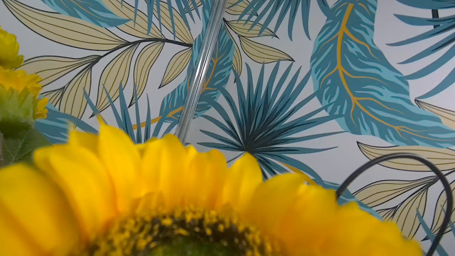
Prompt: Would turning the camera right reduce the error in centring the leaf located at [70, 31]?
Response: no

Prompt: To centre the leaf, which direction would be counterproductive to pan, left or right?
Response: right

